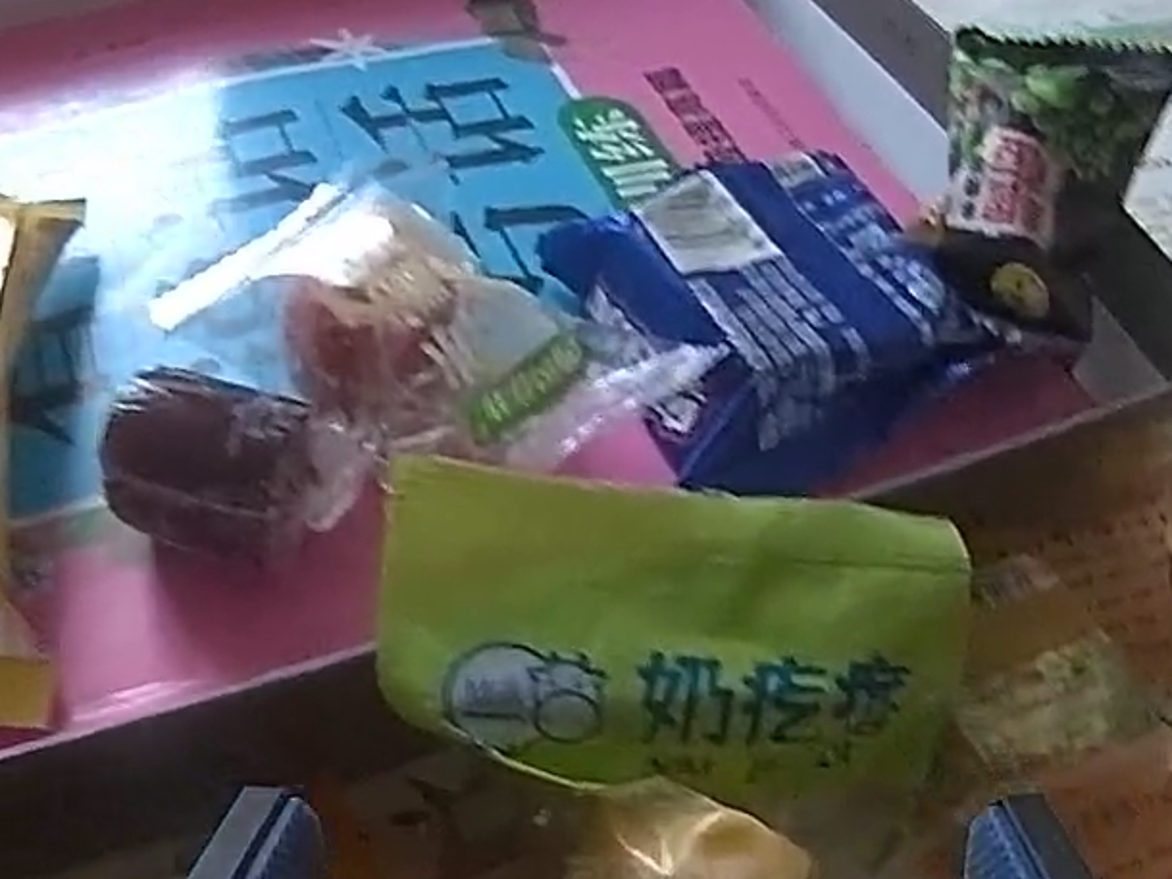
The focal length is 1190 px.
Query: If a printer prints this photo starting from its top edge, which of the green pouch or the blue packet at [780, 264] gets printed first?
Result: the blue packet
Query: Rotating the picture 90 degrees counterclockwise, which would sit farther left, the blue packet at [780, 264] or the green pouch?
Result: the blue packet
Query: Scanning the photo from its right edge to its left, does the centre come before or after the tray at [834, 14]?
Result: after
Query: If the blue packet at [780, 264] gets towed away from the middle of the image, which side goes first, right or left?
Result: right
